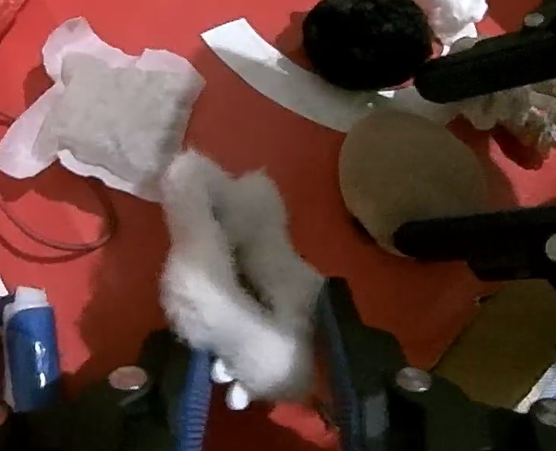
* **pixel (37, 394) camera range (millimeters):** 96
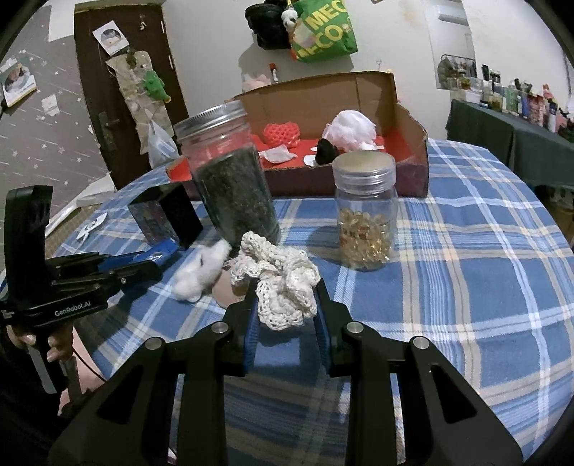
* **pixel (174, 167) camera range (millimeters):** 312
